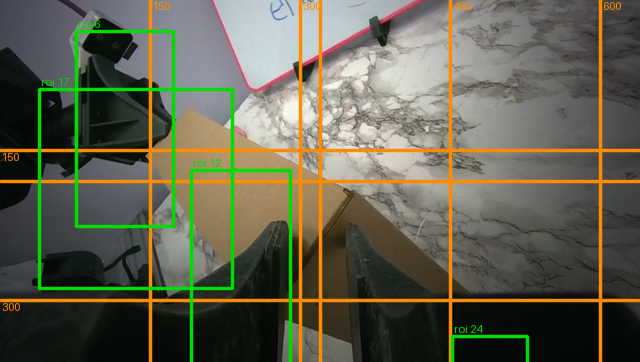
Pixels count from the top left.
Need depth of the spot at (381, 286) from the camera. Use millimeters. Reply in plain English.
The camera is 79 mm from the spot at (381, 286).
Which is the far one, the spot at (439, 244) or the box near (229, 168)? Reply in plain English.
The spot at (439, 244).
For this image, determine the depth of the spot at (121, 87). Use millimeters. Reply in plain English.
363 mm from the camera.
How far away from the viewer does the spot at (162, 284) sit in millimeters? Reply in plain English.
Estimated at 570 mm.
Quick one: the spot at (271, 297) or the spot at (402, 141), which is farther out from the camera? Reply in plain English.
The spot at (402, 141).
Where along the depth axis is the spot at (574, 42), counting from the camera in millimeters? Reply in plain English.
Roughly 324 mm from the viewpoint.
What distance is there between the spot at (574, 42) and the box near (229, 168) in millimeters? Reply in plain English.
roughly 340 mm
